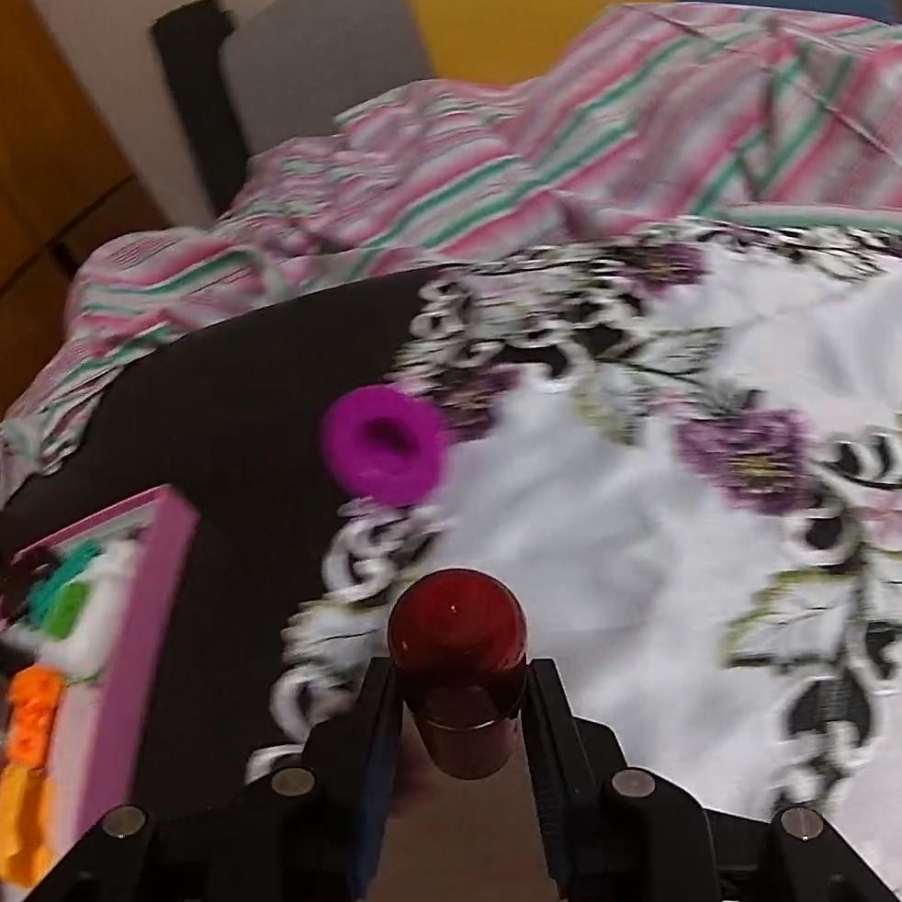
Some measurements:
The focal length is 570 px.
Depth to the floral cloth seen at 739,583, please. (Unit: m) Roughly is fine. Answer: 0.18m
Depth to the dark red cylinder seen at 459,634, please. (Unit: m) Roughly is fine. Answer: 0.11m
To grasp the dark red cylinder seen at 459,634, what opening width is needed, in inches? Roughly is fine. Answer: 1in
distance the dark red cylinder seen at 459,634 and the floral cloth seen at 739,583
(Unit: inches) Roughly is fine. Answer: 5in
